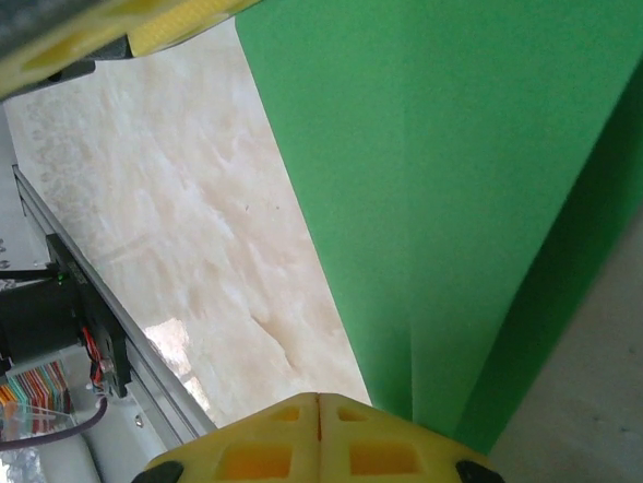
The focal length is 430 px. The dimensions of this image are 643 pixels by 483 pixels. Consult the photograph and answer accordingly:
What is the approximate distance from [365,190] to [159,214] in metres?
0.127

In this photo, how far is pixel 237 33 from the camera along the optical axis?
0.113m

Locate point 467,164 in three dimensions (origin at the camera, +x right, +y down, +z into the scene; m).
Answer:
(0.024, -0.013, 0.072)

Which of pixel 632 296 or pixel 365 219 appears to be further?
pixel 365 219

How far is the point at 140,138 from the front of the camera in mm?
186

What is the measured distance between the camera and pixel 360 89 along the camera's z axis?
0.086m

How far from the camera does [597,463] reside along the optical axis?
6.8cm

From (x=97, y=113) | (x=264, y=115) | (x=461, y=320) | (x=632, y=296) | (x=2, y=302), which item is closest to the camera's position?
(x=632, y=296)

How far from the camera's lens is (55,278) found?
1.205ft

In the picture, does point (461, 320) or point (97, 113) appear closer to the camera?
point (461, 320)

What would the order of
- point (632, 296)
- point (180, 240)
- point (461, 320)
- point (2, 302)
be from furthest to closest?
point (2, 302) > point (180, 240) > point (461, 320) > point (632, 296)

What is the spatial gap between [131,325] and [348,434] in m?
0.249

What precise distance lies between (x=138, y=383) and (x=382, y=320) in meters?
0.276

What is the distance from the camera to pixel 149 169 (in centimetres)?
18.7

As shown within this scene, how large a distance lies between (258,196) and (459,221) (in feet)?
0.218

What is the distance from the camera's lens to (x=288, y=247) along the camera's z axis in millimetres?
120

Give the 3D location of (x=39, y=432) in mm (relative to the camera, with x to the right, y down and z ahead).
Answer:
(-463, 313, 682)

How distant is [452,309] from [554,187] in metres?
0.029

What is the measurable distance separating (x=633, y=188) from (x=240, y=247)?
4.29 inches

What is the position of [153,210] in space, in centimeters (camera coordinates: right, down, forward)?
(-7.7, -1.4, 19.6)

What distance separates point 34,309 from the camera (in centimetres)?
33.6

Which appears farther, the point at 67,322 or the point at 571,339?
the point at 67,322

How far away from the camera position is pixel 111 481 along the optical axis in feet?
1.931
